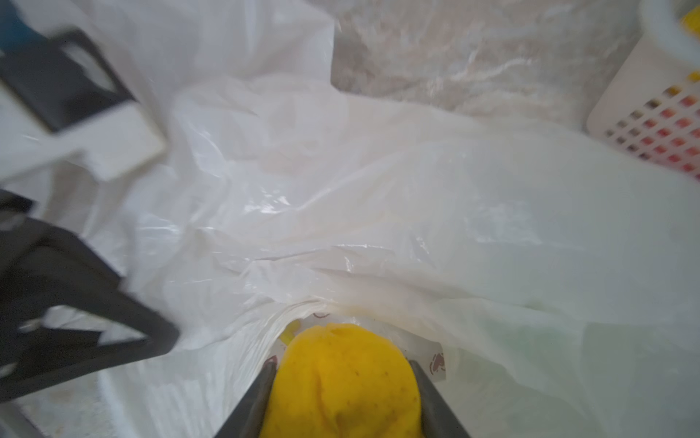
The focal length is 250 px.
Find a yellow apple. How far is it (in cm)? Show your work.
Location: (340, 383)
Endpoints: (275, 380), (416, 380)
Apparent size = 416 - 275 = 141 px
Real size: about 4.3 cm
Depth = focal length * real size / apparent size = 250 * 4.3 / 141 = 7.6 cm
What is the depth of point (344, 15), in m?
0.319
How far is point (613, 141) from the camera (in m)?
0.223
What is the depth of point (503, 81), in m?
0.268
